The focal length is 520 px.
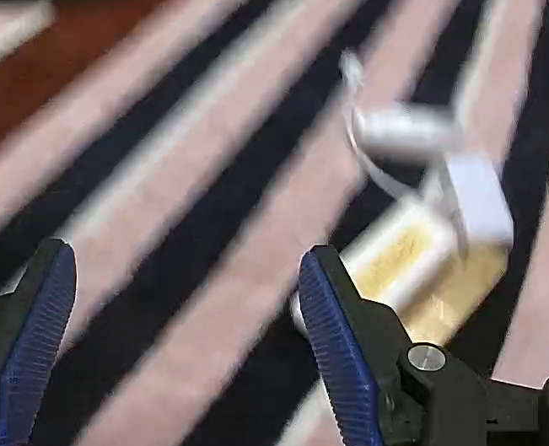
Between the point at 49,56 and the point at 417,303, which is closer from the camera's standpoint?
the point at 417,303

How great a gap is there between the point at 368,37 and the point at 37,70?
0.732ft

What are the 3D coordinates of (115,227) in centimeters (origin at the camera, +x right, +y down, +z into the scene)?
(-7.9, 0.3, 25.1)

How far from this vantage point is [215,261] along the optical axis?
0.809 feet

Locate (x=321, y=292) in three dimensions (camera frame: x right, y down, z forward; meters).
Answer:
(0.010, 0.015, 0.108)

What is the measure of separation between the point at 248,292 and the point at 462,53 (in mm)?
224

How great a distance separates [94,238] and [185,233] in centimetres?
4.6

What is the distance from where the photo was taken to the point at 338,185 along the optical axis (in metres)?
0.273

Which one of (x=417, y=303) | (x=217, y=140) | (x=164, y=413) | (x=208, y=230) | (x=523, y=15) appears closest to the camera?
(x=164, y=413)

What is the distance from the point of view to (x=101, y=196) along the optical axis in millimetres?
258

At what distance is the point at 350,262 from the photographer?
0.236m

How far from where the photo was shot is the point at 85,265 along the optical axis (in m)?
0.239

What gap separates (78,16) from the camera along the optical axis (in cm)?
32.8

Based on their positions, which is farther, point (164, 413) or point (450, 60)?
point (450, 60)

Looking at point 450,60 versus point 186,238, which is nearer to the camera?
point 186,238

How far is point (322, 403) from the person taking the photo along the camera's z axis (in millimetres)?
215

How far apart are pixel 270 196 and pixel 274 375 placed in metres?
0.092

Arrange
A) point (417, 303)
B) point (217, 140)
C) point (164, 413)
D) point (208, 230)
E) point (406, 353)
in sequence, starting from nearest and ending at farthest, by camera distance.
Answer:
point (406, 353), point (164, 413), point (417, 303), point (208, 230), point (217, 140)

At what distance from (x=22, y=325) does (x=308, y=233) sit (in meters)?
0.185

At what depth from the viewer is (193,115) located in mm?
290

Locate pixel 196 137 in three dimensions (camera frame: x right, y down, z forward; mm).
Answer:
(-43, -47, 282)

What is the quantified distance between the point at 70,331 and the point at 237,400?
0.266ft

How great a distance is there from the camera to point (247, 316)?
0.769 feet
